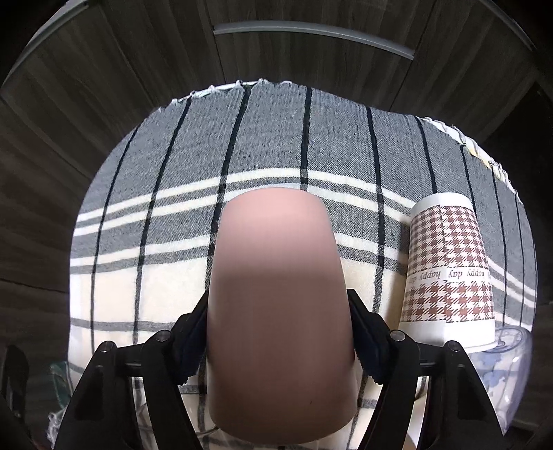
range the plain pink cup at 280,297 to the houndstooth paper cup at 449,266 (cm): 8.9
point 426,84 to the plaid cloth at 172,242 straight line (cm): 77.9
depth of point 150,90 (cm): 62.1
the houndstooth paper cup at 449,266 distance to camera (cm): 8.4
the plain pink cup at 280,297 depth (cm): 7.7
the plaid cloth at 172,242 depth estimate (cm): 14.6
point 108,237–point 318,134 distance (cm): 21.3
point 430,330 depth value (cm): 7.7
